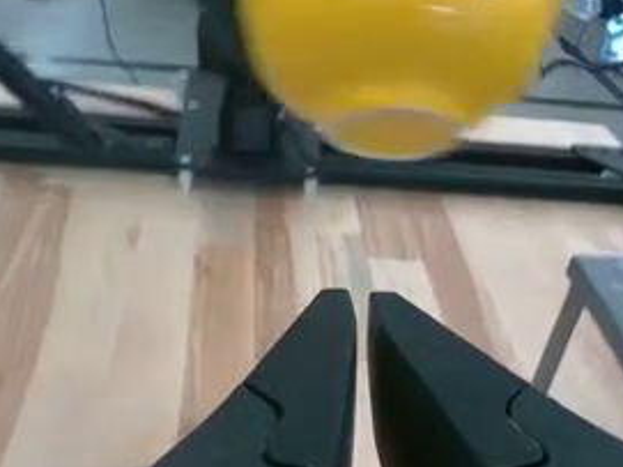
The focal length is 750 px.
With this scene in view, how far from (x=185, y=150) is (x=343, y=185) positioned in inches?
5.65

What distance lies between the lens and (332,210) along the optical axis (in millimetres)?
628

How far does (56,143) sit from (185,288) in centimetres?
20.7

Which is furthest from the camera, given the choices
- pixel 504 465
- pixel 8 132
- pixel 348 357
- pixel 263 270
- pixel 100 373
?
pixel 8 132

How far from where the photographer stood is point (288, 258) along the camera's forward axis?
56.4 centimetres

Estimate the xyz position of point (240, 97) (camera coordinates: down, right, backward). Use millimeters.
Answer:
(-116, -62, -634)

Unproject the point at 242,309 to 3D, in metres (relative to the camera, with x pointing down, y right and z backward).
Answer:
(0.051, -0.047, -0.509)

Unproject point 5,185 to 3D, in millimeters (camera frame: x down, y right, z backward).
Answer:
(-39, -249, -600)

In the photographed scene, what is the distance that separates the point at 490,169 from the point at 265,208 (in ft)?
0.73

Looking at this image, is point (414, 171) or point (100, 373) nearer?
point (100, 373)

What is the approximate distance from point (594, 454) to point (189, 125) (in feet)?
2.02

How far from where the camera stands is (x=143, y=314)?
1.620 feet

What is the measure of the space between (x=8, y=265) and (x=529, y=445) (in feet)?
1.66

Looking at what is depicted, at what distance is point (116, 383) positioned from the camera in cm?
44.1

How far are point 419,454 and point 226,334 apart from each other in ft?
1.36

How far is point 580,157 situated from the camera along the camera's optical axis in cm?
72.7

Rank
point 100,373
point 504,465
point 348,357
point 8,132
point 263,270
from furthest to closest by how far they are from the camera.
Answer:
1. point 8,132
2. point 263,270
3. point 100,373
4. point 348,357
5. point 504,465

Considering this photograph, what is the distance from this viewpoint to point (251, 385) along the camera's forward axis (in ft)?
0.25

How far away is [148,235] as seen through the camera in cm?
56.6

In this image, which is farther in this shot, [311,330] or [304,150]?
[304,150]

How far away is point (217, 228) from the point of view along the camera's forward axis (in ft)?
1.92

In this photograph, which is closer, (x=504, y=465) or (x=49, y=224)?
(x=504, y=465)

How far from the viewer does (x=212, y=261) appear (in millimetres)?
549
